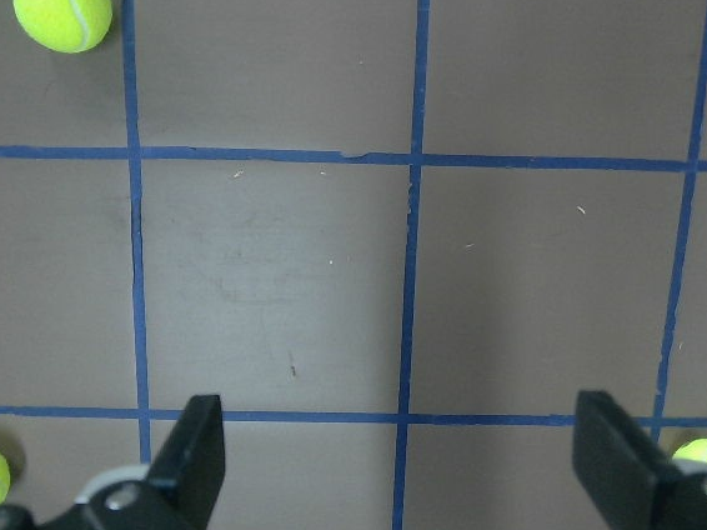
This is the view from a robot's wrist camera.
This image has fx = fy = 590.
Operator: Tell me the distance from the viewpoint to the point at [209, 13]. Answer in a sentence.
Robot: Relative to the camera, the point at [209, 13] sits at a depth of 47.4 cm.
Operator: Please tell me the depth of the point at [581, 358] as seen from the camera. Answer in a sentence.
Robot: The camera is separated from the point at [581, 358] by 53.7 cm.
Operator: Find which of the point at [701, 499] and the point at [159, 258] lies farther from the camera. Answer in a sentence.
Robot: Out of the point at [701, 499] and the point at [159, 258], the one further from the camera is the point at [159, 258].
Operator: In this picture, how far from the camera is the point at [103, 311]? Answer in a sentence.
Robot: The camera's distance to the point at [103, 311] comes out to 52.0 cm.
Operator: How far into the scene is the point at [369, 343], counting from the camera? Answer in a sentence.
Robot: The point at [369, 343] sits 53.0 cm from the camera.
